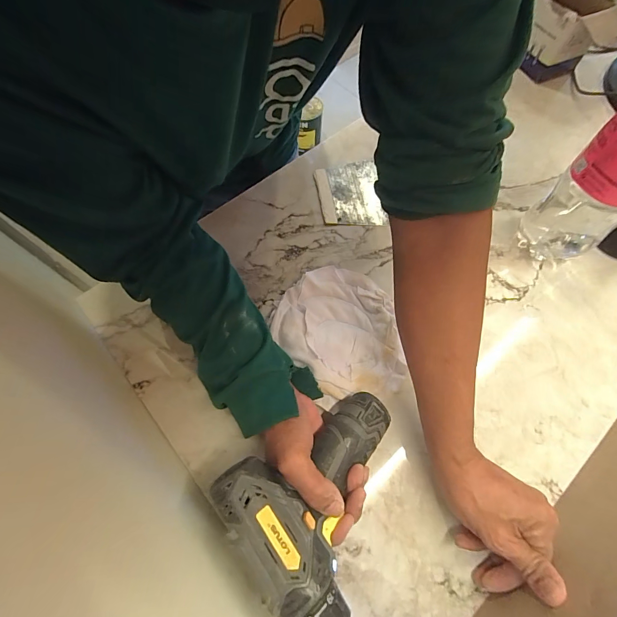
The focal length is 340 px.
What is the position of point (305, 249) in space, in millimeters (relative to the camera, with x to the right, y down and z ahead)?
(-4, -86, 489)

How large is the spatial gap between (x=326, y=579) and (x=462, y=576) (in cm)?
17.2

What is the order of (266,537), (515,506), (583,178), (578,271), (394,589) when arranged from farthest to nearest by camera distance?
(578,271), (583,178), (394,589), (515,506), (266,537)

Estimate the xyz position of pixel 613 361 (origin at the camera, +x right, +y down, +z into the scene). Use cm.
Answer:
(39.1, 6.8, 43.2)

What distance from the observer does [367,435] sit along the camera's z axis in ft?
1.117

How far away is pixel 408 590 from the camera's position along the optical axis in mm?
335

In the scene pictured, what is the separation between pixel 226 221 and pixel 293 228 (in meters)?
0.100

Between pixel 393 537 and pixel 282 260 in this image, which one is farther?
pixel 282 260

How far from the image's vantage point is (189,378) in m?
0.414

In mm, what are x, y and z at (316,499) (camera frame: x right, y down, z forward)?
(7, 159, 282)

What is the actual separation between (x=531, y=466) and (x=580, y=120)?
664 millimetres

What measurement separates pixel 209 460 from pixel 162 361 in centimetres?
13.5

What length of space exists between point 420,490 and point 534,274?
13.05 inches

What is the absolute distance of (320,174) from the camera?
1.771 feet

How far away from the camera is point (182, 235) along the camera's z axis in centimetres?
35.6

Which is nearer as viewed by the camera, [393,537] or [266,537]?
[266,537]

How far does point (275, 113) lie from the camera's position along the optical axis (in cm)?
40.2

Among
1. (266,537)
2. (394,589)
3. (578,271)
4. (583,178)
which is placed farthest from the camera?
(578,271)

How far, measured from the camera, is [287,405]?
32.7cm

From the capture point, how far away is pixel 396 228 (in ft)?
1.067

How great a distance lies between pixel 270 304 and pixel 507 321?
0.318 m

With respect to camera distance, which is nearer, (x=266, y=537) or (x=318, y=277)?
(x=266, y=537)

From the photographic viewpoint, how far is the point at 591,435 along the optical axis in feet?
1.287
